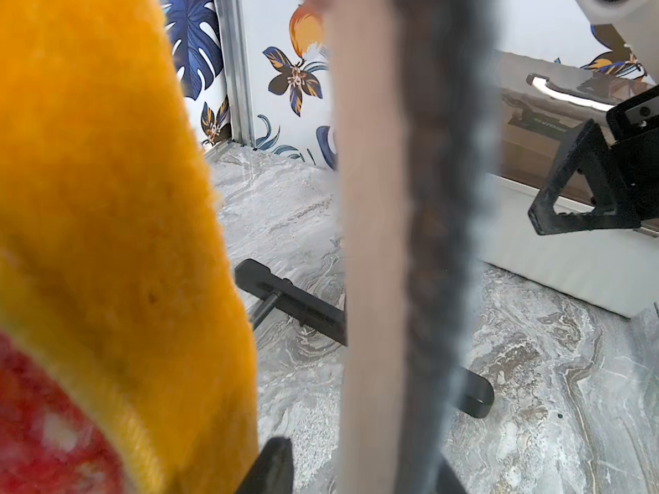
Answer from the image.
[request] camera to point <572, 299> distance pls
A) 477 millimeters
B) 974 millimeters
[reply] A
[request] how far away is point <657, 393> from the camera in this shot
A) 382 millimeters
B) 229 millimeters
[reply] A
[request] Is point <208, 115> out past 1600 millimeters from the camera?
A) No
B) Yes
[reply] A
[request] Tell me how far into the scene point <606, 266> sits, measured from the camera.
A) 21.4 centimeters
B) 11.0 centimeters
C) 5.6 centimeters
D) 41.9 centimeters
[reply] D
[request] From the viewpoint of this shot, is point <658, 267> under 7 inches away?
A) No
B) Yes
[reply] A
